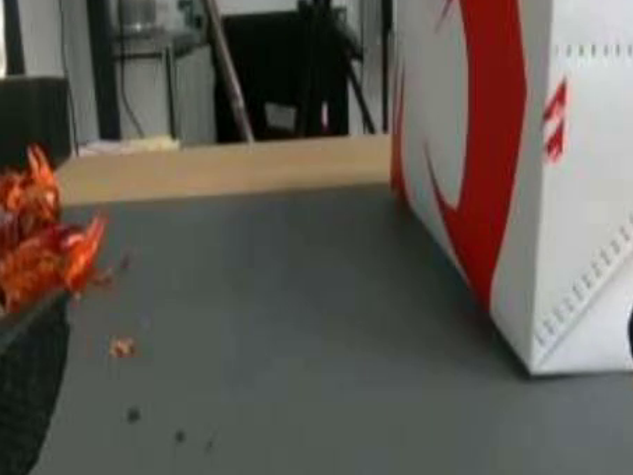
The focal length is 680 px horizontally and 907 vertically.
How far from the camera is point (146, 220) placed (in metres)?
0.527

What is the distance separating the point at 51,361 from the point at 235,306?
24.8 cm

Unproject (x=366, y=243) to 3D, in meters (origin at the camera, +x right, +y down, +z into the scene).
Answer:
(0.032, 0.004, 0.438)

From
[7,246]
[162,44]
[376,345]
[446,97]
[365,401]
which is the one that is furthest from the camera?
[162,44]

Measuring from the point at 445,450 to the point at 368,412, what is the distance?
0.035 meters

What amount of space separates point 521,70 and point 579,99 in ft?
0.081

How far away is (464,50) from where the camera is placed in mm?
316

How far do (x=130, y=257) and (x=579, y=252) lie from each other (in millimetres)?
293

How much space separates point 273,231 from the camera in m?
0.479

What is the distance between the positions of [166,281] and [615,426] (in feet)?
0.833

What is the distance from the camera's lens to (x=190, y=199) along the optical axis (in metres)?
0.583

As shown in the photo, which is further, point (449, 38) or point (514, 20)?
point (449, 38)

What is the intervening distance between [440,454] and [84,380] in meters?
0.160

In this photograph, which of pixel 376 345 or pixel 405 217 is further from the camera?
pixel 405 217

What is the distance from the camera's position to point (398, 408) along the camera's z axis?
255 mm

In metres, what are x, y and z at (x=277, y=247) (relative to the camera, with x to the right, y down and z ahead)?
(-0.026, 0.006, 0.445)

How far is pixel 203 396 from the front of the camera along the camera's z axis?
274 millimetres

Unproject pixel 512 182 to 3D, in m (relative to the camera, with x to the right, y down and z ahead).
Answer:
(0.078, -0.016, 0.276)

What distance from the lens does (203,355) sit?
306mm

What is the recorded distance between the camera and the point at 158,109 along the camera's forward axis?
196.9 cm

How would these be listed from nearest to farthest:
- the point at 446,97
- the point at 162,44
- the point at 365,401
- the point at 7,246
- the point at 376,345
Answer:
1. the point at 365,401
2. the point at 376,345
3. the point at 446,97
4. the point at 7,246
5. the point at 162,44

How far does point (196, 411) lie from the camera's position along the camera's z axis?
263mm

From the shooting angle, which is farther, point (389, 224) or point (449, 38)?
point (389, 224)
